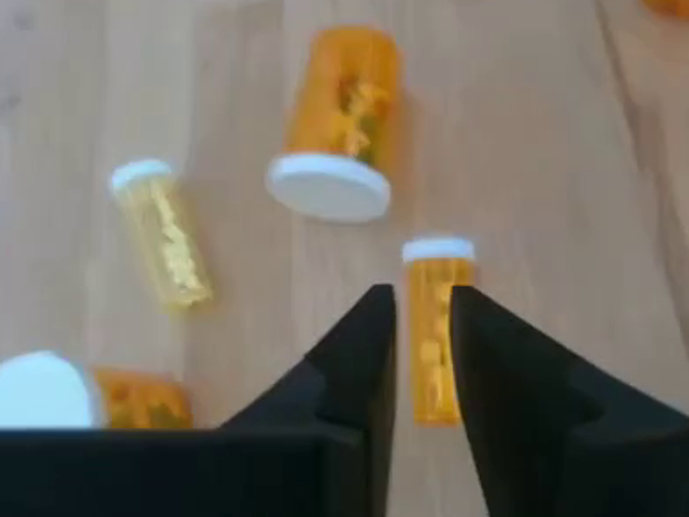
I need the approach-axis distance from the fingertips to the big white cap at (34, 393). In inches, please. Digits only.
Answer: 1.6
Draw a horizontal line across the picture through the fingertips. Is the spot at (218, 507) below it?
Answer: yes
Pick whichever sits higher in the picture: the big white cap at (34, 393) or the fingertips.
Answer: the fingertips
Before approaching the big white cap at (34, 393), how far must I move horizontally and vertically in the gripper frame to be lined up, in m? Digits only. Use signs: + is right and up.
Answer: -0.108, -0.050
